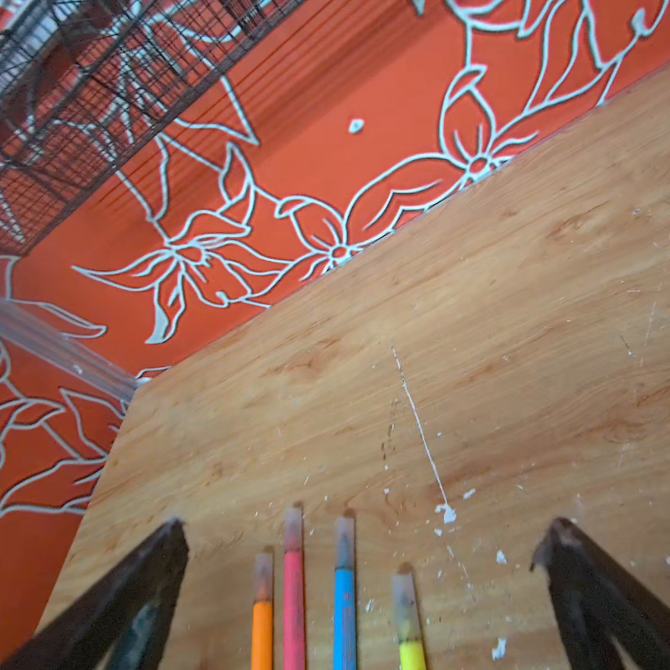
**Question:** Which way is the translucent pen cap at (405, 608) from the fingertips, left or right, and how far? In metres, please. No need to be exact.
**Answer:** Roughly 0.03 metres to the right for the translucent pen cap at (405, 608).

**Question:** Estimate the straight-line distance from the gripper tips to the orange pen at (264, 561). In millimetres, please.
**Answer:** Around 296 millimetres, I'd say.

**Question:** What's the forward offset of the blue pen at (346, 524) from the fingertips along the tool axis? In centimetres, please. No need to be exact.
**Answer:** 15 centimetres ahead.

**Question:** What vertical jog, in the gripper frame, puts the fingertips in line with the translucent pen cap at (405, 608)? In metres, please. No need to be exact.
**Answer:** The TCP, moving up or down in the gripper frame to center on the translucent pen cap at (405, 608), needs to go 0.18 metres down.

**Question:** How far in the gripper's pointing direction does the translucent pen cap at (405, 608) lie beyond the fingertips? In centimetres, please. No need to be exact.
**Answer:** 8 centimetres or so.

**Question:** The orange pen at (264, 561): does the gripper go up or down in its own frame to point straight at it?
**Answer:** In gripper coordinates, pointing straight at the orange pen at (264, 561) requires the gripper to move down.

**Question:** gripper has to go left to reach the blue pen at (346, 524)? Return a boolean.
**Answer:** True

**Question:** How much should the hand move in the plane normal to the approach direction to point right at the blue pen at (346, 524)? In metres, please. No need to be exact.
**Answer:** The sideways and vertical offset from the gripper's axis to the blue pen at (346, 524) is 0.01 metres to the left and 0.19 metres down.

